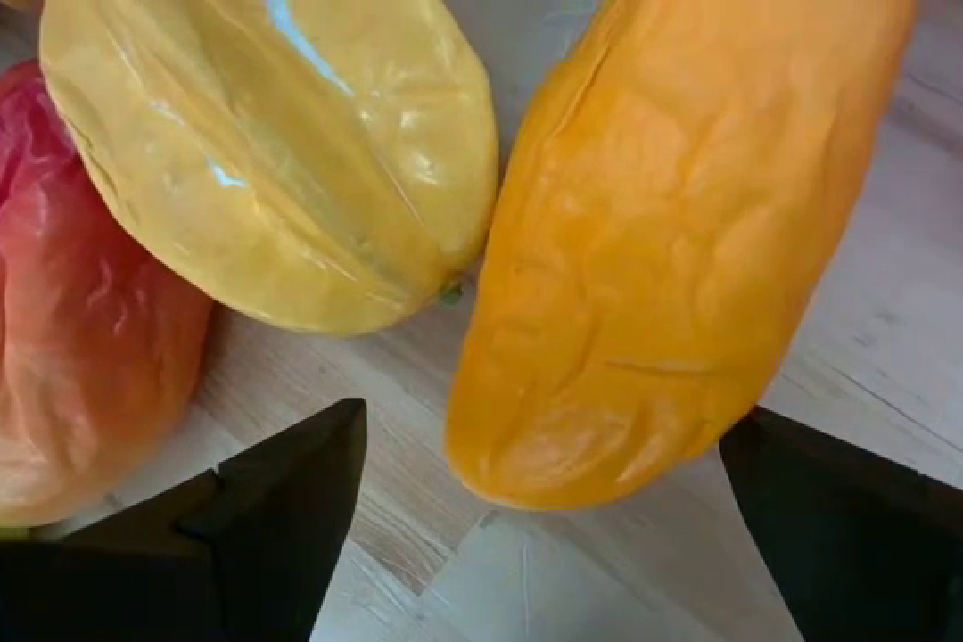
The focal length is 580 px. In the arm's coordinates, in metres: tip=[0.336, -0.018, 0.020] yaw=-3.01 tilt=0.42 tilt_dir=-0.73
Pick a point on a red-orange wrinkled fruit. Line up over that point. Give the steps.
Red-orange wrinkled fruit: pixel (45, 339)
Going straight down, the gripper lands at: (546, 422)
Offset right in the picture ≈ -0.104 m
Offset up in the picture ≈ 0.014 m
Picture right, in the arm's axes = (cos(yaw), sin(yaw)) = (cos(-3.01), sin(-3.01)) = (-0.991, -0.131)
Picture up, in the arm's axes = (-sin(yaw), cos(yaw)) = (0.131, -0.991)
Move = offset right × picture right + offset up × picture up = -0.104 × (-0.991, -0.131) + 0.014 × (0.131, -0.991) = (0.105, 0.000) m
Goal = tip + move = (0.336, -0.018) + (0.105, 0.000) = (0.441, -0.018) m
Length of the move = √(0.105² + 0.000²) = 0.105 m
Lined up before moving (within 0.02 m)? 0.105 ≥ 0.02, so no
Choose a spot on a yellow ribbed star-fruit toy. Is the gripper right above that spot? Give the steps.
Yellow ribbed star-fruit toy: pixel (279, 150)
Going straight down, the gripper lands at: (546, 422)
Offset right in the picture ≈ -0.031 m
Offset up in the picture ≈ 0.045 m
Picture right, in the arm's axes = (cos(yaw), sin(yaw)) = (cos(-3.01), sin(-3.01)) = (-0.991, -0.131)
Picture up, in the arm's axes = (-sin(yaw), cos(yaw)) = (0.131, -0.991)
Move = offset right × picture right + offset up × picture up = -0.031 × (-0.991, -0.131) + 0.045 × (0.131, -0.991) = (0.037, -0.041) m
Goal = tip + move = (0.336, -0.018) + (0.037, -0.041) = (0.373, -0.059) m
Length of the move = √(0.037² + (-0.041)²) = 0.055 m
Lined up (within 0.02 m)? 0.055 ≥ 0.02, so no
